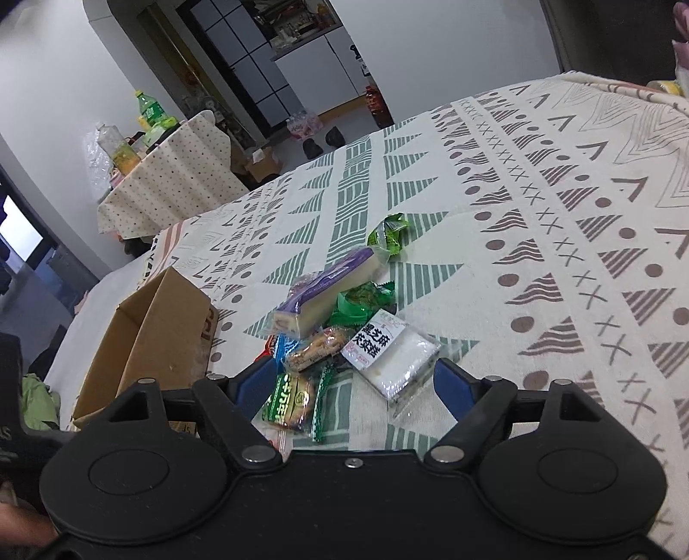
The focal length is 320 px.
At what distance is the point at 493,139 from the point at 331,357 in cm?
35.9

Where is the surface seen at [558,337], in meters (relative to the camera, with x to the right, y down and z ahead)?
(0.137, 0.036, 0.182)

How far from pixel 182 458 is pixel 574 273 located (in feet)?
0.854

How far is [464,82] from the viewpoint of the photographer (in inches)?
48.38

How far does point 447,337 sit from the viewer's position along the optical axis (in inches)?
9.15

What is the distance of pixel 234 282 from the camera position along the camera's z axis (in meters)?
0.448

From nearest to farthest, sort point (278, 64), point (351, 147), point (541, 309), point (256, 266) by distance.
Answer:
point (541, 309), point (256, 266), point (351, 147), point (278, 64)

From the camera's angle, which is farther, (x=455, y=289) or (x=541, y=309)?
(x=455, y=289)

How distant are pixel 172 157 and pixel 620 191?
1.078 meters

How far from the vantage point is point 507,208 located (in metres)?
0.292

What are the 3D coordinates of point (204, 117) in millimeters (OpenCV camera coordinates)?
(-537, -601, 963)

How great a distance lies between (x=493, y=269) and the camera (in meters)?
0.254

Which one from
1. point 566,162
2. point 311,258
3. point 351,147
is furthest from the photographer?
point 351,147

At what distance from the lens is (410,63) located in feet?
3.917

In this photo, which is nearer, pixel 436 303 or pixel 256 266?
pixel 436 303

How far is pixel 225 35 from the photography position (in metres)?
2.313

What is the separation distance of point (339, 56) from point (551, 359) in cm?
271.2

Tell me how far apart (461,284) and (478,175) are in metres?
0.167

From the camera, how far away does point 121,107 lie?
4.287 ft

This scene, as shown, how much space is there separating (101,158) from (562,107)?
6.978 feet

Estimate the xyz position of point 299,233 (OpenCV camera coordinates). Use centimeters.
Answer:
(-8.0, -7.5, 47.0)

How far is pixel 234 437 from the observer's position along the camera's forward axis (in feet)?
0.198
